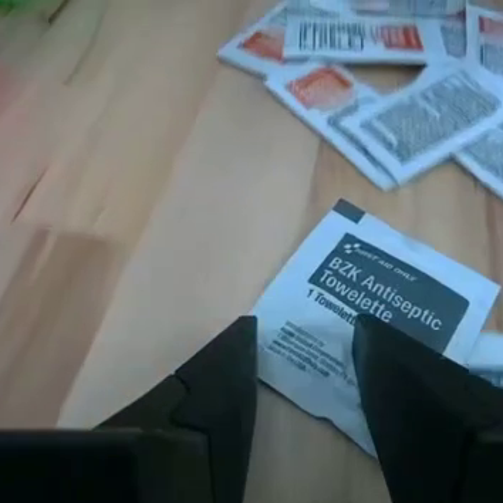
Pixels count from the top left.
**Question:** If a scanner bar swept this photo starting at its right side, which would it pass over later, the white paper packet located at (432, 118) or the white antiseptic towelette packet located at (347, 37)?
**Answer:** The white antiseptic towelette packet

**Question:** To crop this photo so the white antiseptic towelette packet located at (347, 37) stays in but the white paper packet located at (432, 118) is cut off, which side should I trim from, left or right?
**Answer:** Right

